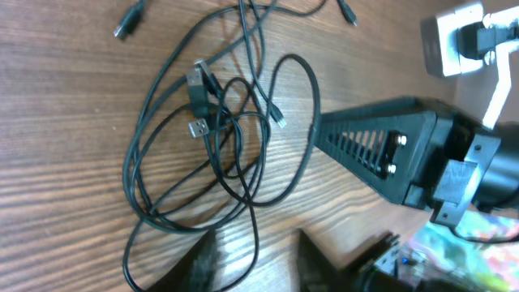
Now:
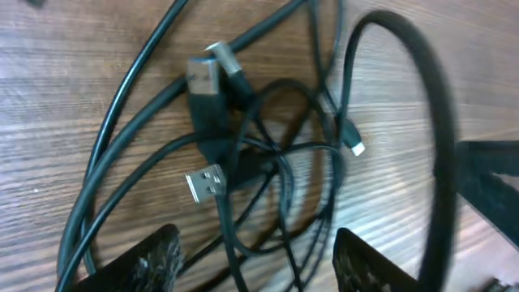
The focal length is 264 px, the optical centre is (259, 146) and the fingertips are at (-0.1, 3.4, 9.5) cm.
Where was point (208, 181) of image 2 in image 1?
[199, 126]
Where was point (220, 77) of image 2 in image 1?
[203, 76]
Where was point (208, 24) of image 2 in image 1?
[195, 51]
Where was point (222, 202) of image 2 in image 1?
[206, 138]
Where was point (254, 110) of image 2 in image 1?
[219, 94]
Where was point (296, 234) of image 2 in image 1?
[243, 171]
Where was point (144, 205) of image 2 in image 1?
[163, 143]
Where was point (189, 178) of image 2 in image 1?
[190, 125]
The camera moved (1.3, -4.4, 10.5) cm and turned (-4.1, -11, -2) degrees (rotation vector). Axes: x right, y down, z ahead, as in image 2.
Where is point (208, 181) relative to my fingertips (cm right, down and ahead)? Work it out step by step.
Match in image 1: (199, 126)
Lens distortion: small
With the camera's turn undone = (199, 126) rotated by (4.1, 11, 2) degrees = (251, 106)
Shift in y = 106 − 181 = -75 px
Pixels from centre = 106 − 146 = -40 px
Depth = (focal length × move down − pixels from centre × move ahead) ÷ shift = (264 × (-4.4) − (-40) × 10.5) ÷ (-75) = (-1161.6 − (-420)) ÷ (-75) = -741.6 ÷ (-75) = 9.9 cm
Right of the camera = (x − centre x) × depth ÷ focal length = (208 − 259) × 9.9 ÷ 264 = -1.9 cm
Down from the camera = (y − centre y) × depth ÷ focal length = (181 − 146) × 9.9 ÷ 264 = 1.3 cm
From the fingertips = (right, down, depth) − fingertips = (-1.9, 1.3, 9.9) − (-0.1, 3.4, 9.5) = (-1.8, -2.1, 0.4) cm
If I closed now, would that point be between the fingertips? maybe
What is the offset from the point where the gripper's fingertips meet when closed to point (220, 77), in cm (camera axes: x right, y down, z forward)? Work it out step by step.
Match in image 1: (203, 76)
Lens distortion: small
With the camera's turn undone = (203, 76) rotated by (4.1, 11, 2) degrees = (257, 56)
Shift in x = 257 − 220 = 37 px
Pixels from centre = 257 − 259 = -2 px
Depth = (focal length × move right − pixels from centre × move ahead) ÷ shift = (264 × 1.3 − (-2) × 10.5) ÷ 37 = (343.2 − (-21)) ÷ 37 = 364.2 ÷ 37 = 9.8 cm
Right of the camera = (x − centre x) × depth ÷ focal length = (220 − 259) × 9.8 ÷ 264 = -1.4 cm
Down from the camera = (y − centre y) × depth ÷ focal length = (77 − 146) × 9.8 ÷ 264 = -2.6 cm
From the fingertips = (right, down, depth) − fingertips = (-1.4, -2.6, 9.8) − (-0.1, 3.4, 9.5) = (-1.3, -6.0, 0.3) cm
If I closed now, would that point be between the fingertips? no
